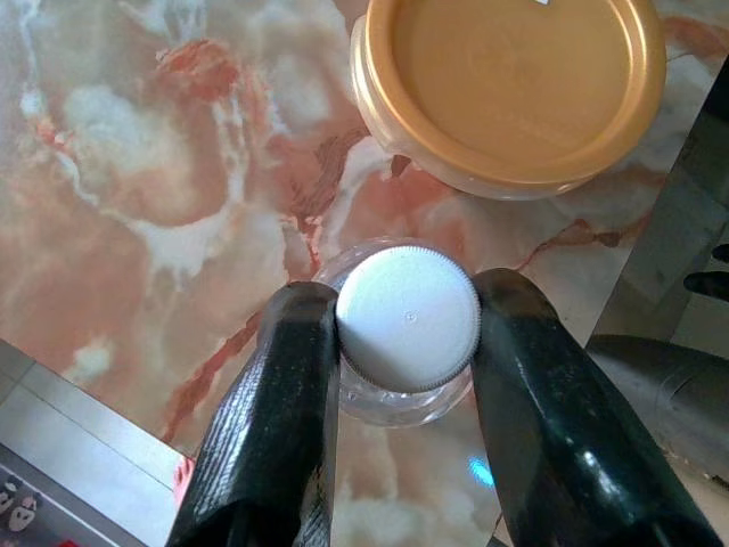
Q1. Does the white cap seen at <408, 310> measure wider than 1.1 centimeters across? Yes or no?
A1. yes

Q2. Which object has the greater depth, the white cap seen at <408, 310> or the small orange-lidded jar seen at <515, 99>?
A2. the small orange-lidded jar

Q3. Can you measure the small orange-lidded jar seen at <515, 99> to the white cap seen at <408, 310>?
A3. about 14.0 centimeters

